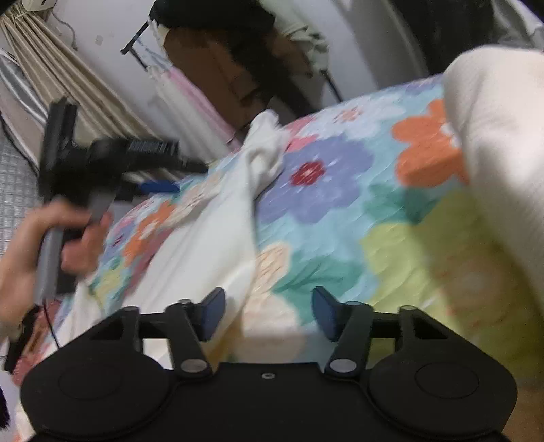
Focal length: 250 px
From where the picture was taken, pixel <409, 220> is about 155 mm away.
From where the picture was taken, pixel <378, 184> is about 197 mm away.
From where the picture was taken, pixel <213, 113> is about 716 mm away.
